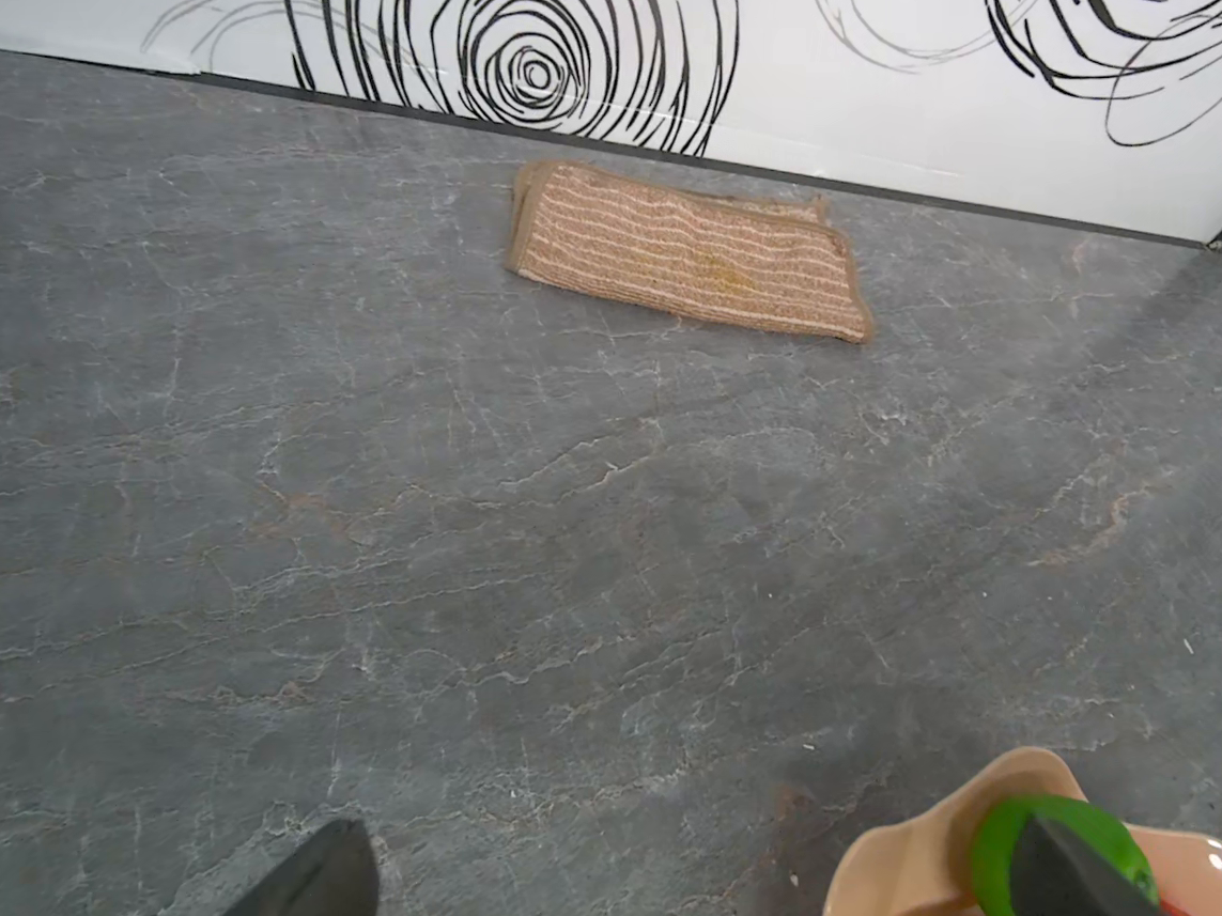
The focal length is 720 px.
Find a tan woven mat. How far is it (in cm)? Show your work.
Pixel: (681, 251)
Opposite edges: (513, 221), (857, 275)
Size in pixels = sqrt((857 - 513)^2 + (275 - 221)^2) = 348 px
Actual size: about 24.8 cm
Distance = focal length * actual size / size in pixels = 720 * 24.8 / 348 = 51.3 cm
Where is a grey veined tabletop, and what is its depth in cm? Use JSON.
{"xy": [123, 456], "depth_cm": 31.8}
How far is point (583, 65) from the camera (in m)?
0.542
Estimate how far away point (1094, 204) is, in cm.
73.1
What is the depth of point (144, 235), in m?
0.383
